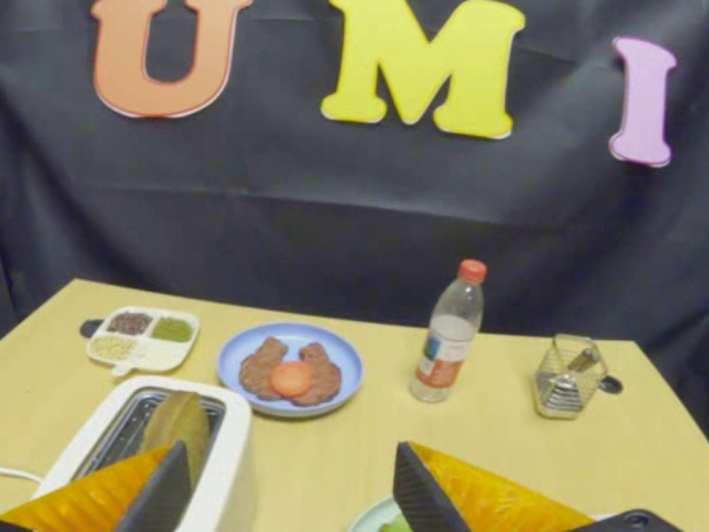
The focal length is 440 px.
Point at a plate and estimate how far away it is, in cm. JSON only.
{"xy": [300, 335], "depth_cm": 66.5}
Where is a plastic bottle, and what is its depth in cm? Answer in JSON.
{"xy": [457, 314], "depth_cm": 50.3}
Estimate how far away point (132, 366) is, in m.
0.540
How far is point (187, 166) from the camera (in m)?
0.771
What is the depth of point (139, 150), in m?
0.750
